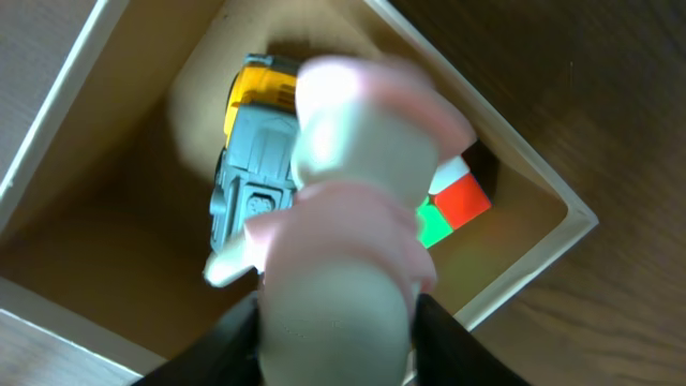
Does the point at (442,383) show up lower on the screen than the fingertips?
yep
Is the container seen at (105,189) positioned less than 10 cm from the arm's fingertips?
nope
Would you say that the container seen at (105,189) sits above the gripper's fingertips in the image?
yep
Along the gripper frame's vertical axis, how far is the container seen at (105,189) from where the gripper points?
2.0 cm down
